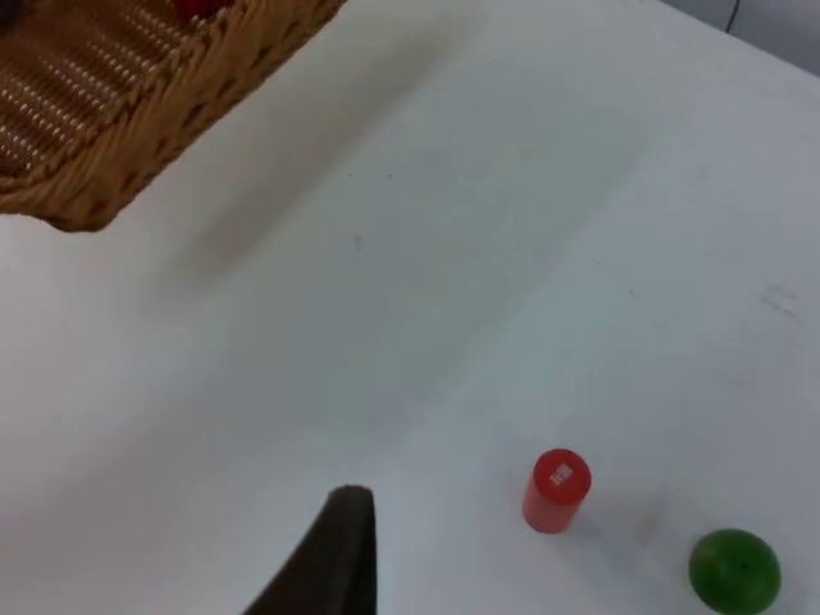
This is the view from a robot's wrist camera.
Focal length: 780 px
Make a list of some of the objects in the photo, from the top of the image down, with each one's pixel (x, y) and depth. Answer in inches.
1. brown wicker basket: [98, 98]; 17.6 in
2. dark red object: [560, 482]; 15.3 in
3. green round object: [733, 572]; 15.2 in

